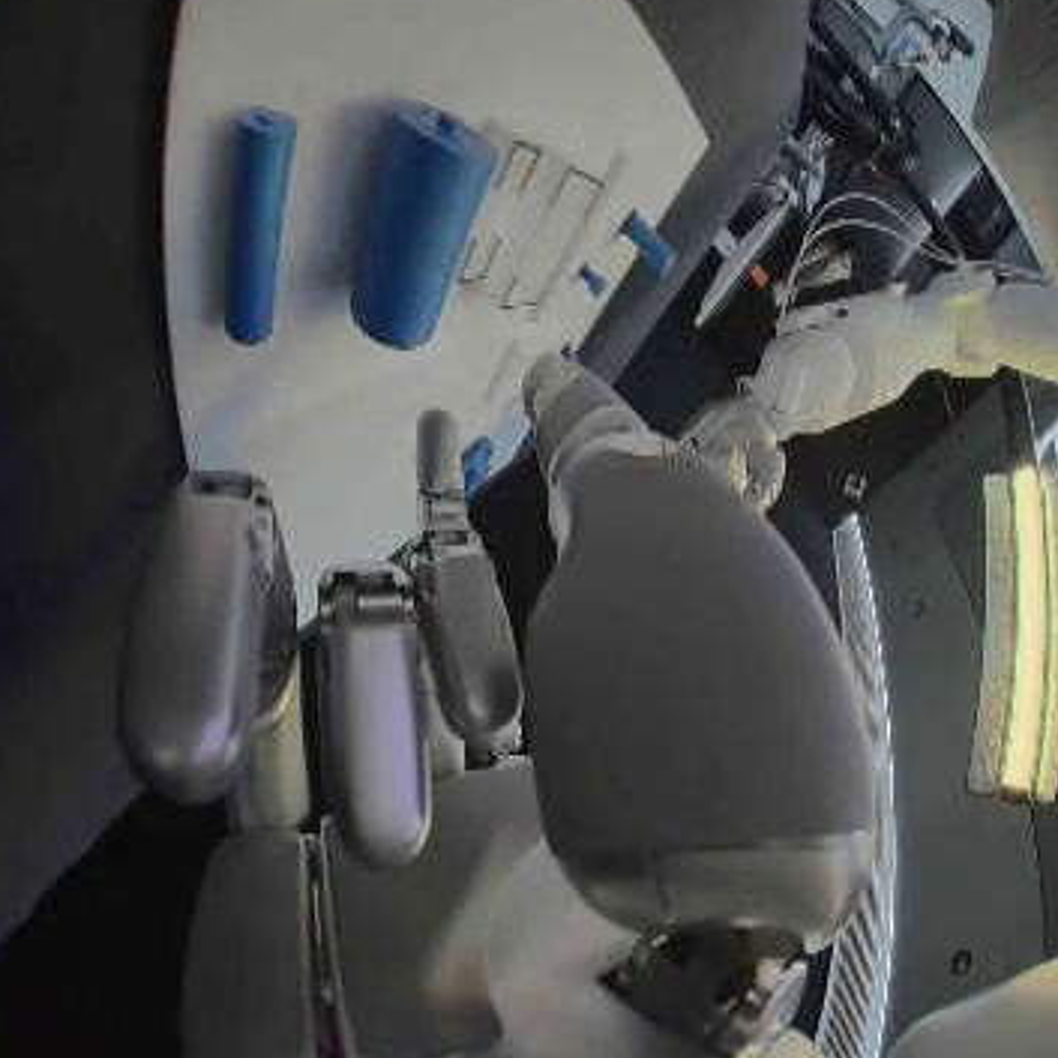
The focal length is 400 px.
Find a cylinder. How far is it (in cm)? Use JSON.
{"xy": [439, 169], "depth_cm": 9.0}
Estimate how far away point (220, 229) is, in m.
0.077
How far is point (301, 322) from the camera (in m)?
0.125
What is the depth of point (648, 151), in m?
0.222
